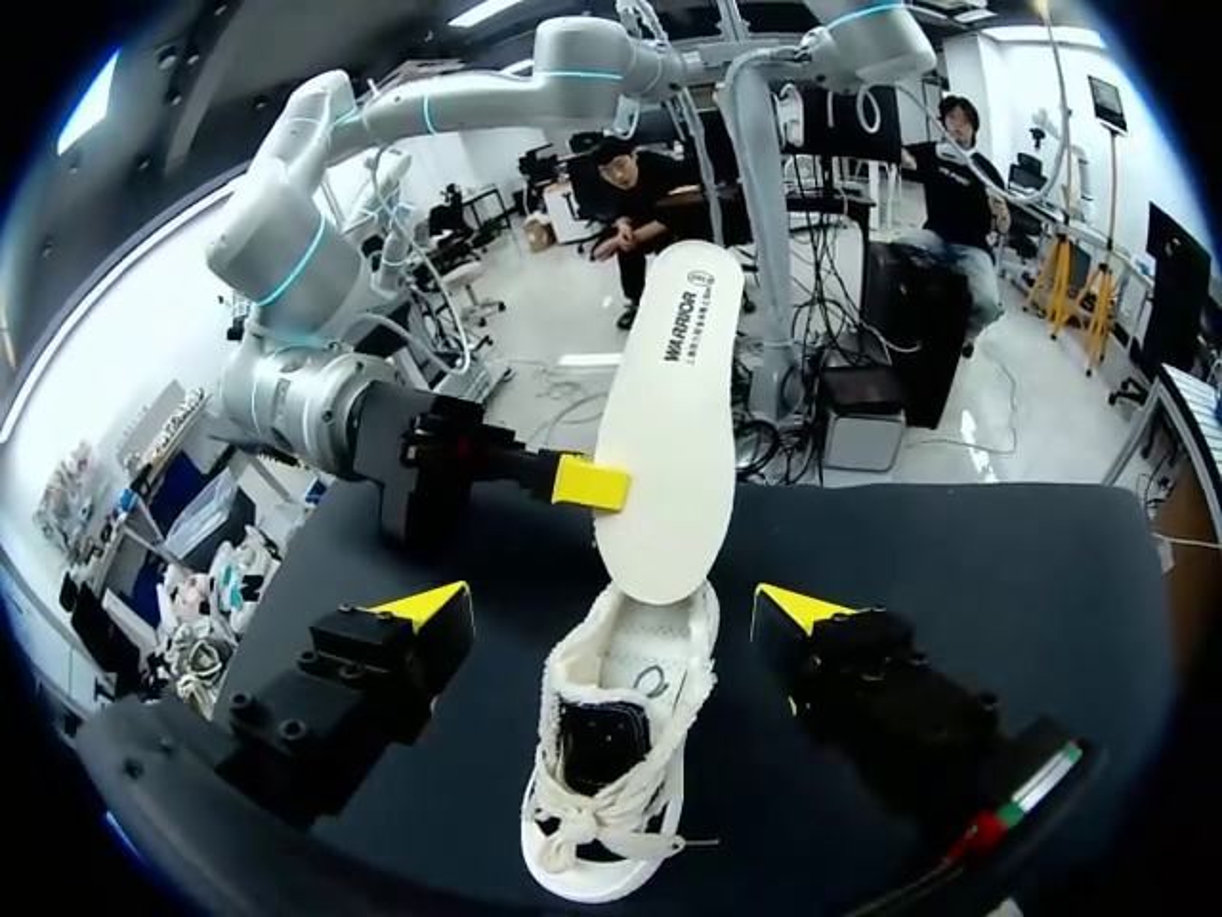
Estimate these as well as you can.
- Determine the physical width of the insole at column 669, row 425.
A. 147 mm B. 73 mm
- B
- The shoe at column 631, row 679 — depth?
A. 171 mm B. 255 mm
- B
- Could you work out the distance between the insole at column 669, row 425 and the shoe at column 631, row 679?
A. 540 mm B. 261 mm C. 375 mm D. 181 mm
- D
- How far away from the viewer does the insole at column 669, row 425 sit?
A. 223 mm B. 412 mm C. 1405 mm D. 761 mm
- A
